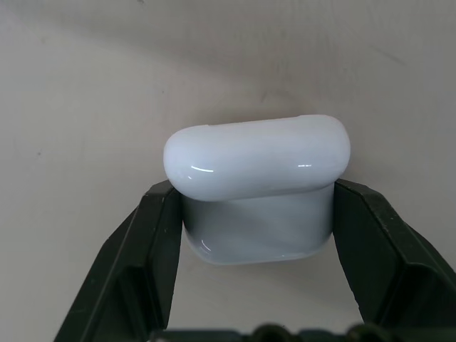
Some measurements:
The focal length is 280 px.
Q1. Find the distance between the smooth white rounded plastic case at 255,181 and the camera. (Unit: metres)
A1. The depth is 0.08 metres.

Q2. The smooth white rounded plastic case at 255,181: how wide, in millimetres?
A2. Probably around 45 millimetres.

